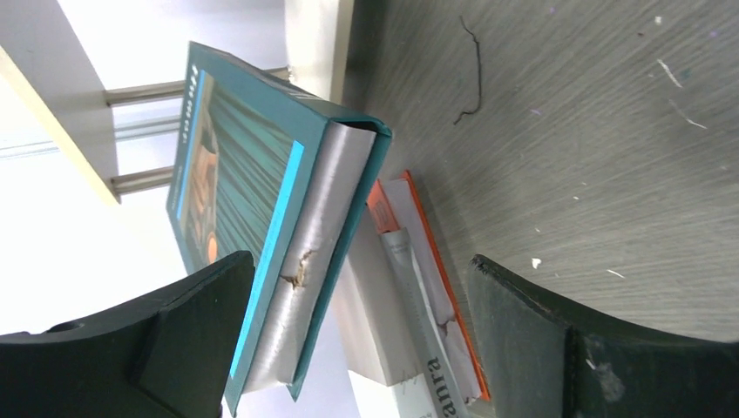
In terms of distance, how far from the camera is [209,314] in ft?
0.354

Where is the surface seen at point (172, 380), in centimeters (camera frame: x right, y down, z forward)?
(-4.5, 3.9, 8.8)

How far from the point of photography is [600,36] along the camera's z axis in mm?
197

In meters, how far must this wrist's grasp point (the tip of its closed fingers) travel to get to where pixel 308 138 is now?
0.060

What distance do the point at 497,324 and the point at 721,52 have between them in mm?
151

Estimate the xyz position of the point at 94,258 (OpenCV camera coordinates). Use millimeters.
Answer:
(-555, 91, 765)

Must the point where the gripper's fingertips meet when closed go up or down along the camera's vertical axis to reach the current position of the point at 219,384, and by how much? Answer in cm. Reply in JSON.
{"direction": "down", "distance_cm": 3.5}

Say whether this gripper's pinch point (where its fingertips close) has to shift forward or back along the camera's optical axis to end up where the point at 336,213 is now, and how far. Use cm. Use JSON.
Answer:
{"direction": "forward", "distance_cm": 3.1}

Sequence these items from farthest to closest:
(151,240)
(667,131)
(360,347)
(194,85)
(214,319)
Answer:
(151,240), (360,347), (194,85), (667,131), (214,319)

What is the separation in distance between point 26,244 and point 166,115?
37.6 cm

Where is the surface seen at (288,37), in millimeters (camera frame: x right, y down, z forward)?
(-116, -267, 567)

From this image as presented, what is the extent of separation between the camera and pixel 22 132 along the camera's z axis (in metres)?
0.760

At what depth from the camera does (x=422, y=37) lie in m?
0.351

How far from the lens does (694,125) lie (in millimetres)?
168

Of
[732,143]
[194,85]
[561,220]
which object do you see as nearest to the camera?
[732,143]

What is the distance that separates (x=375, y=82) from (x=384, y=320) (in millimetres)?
289

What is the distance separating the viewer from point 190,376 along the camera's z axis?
96mm

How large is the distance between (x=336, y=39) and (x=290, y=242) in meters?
0.281

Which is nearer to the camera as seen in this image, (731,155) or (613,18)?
(731,155)

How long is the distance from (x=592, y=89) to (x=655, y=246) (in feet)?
0.299

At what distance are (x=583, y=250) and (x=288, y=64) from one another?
1.706ft

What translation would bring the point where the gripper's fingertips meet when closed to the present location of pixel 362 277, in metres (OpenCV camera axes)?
(0.000, 0.044, 0.218)

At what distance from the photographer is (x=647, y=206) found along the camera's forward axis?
0.196m

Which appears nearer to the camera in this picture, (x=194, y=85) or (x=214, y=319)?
(x=214, y=319)

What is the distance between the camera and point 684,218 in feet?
0.592

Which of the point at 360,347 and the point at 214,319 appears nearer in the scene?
the point at 214,319

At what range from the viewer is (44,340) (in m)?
0.056
